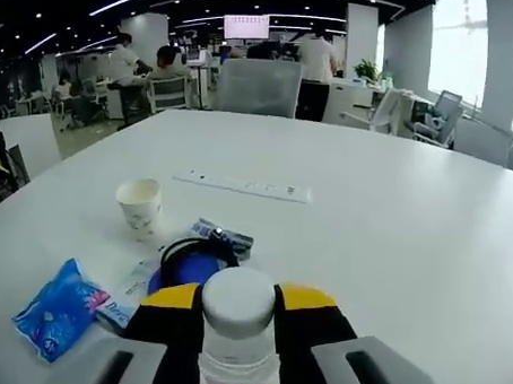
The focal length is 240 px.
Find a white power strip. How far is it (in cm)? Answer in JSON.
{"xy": [285, 192], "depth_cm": 49.1}
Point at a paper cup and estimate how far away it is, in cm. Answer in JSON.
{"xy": [141, 208], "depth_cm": 32.4}
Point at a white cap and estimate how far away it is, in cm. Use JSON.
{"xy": [237, 296], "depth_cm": 9.6}
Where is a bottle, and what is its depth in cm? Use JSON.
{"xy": [244, 321], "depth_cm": 8.7}
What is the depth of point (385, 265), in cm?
30.4
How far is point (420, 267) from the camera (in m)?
0.287
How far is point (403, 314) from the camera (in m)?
0.224
